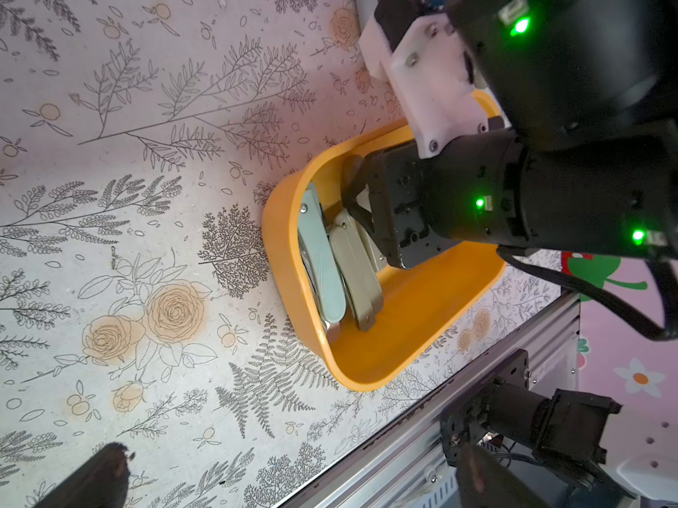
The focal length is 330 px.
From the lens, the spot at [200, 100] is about 216 millimeters away.
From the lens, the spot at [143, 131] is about 195 millimeters away.
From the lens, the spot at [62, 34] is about 168 millimeters away.
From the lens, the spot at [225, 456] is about 244 millimeters away.
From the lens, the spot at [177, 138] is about 208 millimeters away.
